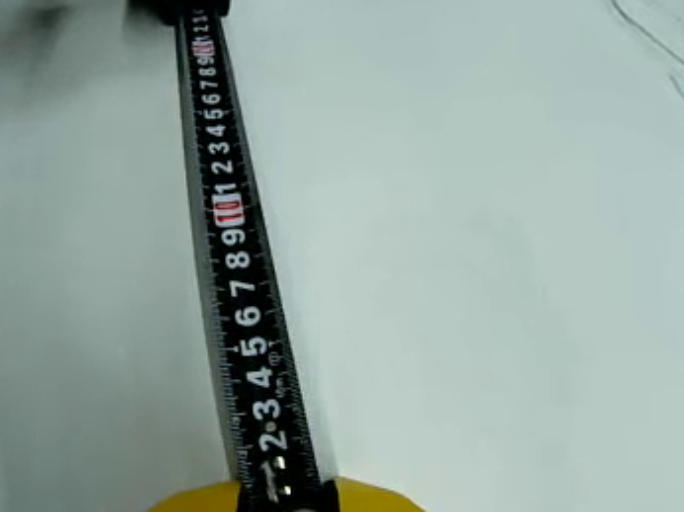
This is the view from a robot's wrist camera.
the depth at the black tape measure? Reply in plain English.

As far as I can tell, the black tape measure is 11.2 centimetres from the camera.

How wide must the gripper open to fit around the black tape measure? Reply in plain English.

The width across the black tape measure works out to 2.2 centimetres.

